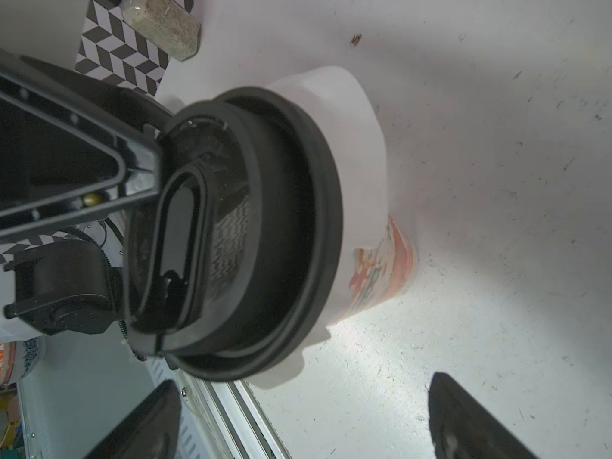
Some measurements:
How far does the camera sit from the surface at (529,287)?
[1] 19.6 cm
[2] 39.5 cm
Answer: [1]
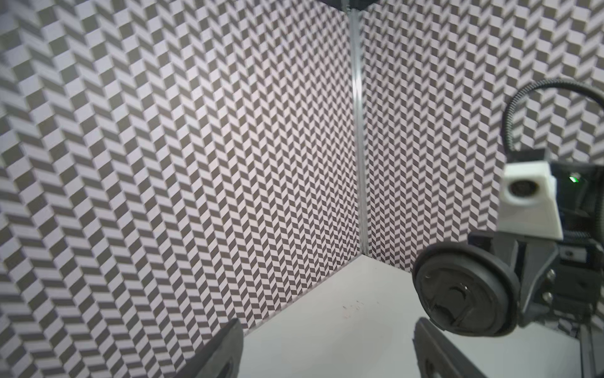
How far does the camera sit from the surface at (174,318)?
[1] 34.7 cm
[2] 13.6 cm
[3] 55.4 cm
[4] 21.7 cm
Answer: [3]
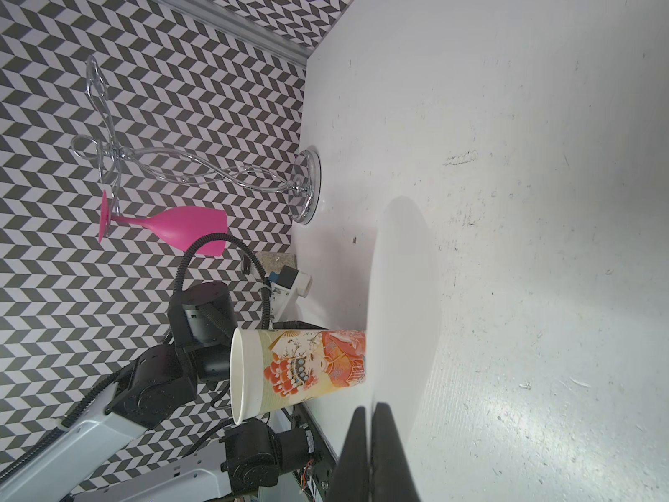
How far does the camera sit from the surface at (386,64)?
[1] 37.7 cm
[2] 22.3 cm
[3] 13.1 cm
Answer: [1]
